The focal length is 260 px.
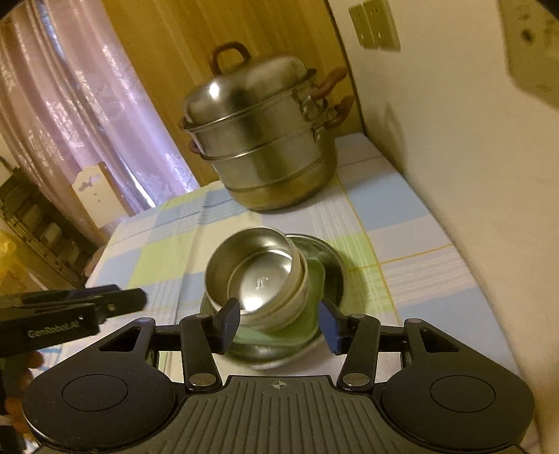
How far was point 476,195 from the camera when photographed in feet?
0.78

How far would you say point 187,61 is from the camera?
0.51 meters

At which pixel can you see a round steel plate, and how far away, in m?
[332, 265], 0.348 m

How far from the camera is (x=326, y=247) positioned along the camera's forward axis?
36.6cm

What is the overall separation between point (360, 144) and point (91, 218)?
5.628ft

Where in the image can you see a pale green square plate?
(313, 304)

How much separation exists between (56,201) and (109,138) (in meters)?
0.96

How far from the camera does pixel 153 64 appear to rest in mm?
499

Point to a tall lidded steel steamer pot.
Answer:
[266,140]

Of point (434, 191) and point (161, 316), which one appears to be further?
point (161, 316)

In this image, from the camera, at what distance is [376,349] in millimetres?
71

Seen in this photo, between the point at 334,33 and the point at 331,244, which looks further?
the point at 334,33

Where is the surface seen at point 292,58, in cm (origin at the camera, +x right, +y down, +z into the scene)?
(2.4, -31.4, 36.8)

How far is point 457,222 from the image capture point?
1.008 ft

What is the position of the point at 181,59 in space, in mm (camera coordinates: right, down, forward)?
(-242, -454, 503)

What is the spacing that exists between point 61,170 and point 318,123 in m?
2.10

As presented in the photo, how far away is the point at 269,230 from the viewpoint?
0.32 m

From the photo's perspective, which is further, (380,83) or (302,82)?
(380,83)

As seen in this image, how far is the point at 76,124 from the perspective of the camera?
1.26 m

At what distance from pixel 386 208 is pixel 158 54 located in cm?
64.5
